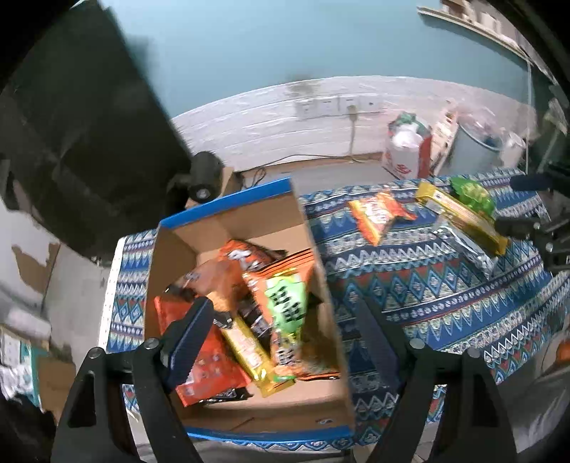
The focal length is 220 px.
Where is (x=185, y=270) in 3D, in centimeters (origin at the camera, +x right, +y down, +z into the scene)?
(-17.2, 5.4, 35.7)

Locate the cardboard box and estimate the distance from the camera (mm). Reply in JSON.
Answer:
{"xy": [249, 221], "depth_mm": 351}

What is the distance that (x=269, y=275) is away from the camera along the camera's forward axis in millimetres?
255

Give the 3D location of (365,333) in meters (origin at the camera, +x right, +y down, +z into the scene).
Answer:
(0.039, 0.044, 0.091)

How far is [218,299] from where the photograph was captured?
0.234 m

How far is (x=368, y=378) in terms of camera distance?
22.5 cm

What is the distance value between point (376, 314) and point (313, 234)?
0.910 ft

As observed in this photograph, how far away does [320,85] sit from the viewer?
0.647 meters

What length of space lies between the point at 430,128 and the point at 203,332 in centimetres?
92.9

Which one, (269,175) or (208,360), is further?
(269,175)

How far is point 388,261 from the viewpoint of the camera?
307mm

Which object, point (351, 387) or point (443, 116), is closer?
point (351, 387)

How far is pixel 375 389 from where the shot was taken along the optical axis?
0.213 metres

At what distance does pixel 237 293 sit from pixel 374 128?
87.9 cm

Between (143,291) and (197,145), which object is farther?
(197,145)

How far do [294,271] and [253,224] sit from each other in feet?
0.447

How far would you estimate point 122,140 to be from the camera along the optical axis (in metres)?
0.499

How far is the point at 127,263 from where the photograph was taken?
43.9 cm
